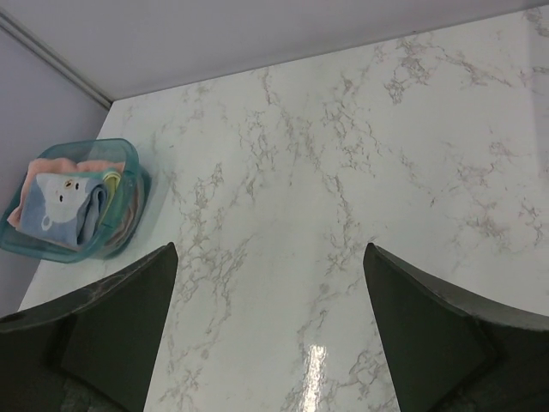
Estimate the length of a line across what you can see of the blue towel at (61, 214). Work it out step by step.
Real size ≈ 14.1 cm
Opposite edges: (53, 242), (73, 176)
Apparent size = √((73 - 53)² + (242 - 176)²) = 69 px
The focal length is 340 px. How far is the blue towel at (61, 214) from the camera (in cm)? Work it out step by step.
Distance from the camera = focal length × real size / apparent size = 340 × 14.1 / 69 = 69.5 cm
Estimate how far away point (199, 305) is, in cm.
50.6
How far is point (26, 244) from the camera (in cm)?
67.9
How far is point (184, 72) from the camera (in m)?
0.759
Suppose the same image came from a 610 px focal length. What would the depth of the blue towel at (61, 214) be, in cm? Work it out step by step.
Distance from the camera = focal length × real size / apparent size = 610 × 14.1 / 69 = 124.7 cm
